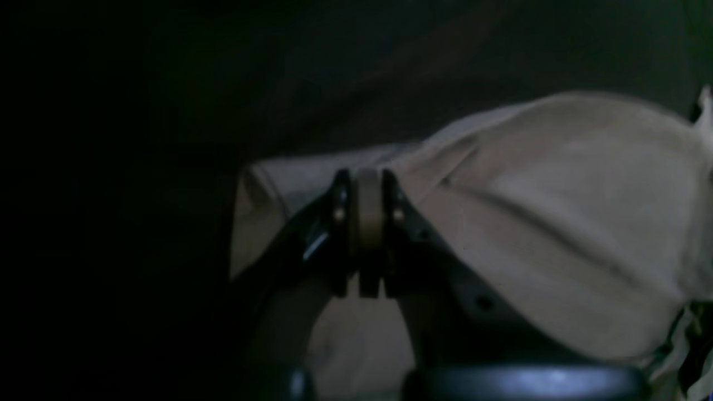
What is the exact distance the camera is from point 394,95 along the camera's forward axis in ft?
0.650

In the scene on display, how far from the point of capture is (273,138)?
0.175m

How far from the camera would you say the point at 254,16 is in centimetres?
17.2

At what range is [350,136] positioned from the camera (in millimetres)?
189

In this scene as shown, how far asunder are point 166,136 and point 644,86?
0.391 m

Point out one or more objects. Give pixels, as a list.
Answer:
- shirt (557, 194)

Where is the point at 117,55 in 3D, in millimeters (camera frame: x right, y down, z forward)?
(-128, -78, 156)

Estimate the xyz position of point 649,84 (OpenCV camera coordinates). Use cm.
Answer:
(26.8, -11.1, 27.8)

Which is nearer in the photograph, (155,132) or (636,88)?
(155,132)

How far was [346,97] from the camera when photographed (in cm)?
18.8

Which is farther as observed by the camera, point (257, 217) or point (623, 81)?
point (623, 81)

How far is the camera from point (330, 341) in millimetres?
189

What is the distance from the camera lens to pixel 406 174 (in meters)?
0.192

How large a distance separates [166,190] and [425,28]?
0.622 ft

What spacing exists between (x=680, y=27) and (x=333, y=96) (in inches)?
14.49

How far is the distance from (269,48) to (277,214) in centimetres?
9.7

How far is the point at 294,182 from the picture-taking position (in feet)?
0.569
